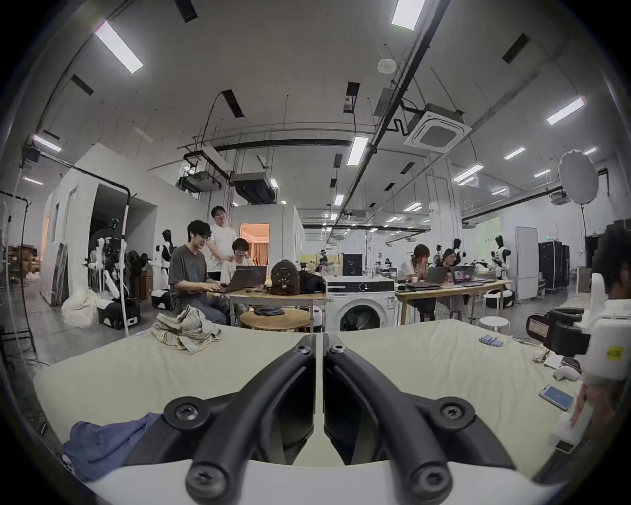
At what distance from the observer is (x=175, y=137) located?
450.8 centimetres

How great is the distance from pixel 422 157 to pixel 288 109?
5399 mm

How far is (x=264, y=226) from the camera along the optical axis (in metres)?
6.38

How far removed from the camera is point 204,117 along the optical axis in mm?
4023

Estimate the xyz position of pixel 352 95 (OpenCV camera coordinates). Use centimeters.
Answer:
(96.6, -413.3, 371.4)

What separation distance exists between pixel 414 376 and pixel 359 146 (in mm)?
4038

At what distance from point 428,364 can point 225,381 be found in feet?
2.47

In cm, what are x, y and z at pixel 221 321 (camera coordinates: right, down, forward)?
(-81.3, 58.9, 142.0)

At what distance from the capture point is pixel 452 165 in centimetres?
565.1

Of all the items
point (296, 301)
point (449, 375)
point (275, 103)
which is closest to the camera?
point (449, 375)

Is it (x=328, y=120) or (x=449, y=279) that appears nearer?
(x=449, y=279)

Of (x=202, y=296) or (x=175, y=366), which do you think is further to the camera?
(x=202, y=296)

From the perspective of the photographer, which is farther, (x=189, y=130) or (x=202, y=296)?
(x=189, y=130)

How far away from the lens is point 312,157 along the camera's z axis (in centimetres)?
672.7

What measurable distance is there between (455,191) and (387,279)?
265.85 inches

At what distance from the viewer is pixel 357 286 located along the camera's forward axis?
1.46 metres

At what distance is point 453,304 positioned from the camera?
2023 mm

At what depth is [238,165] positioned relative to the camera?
580.8cm

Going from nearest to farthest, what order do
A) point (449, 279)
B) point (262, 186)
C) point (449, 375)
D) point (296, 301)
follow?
point (449, 375), point (296, 301), point (449, 279), point (262, 186)

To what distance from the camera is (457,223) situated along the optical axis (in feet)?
18.22

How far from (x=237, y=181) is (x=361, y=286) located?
4.93 metres

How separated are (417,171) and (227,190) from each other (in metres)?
7.69

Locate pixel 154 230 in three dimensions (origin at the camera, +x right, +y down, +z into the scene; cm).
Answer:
(-401.9, -57.2, 353.2)
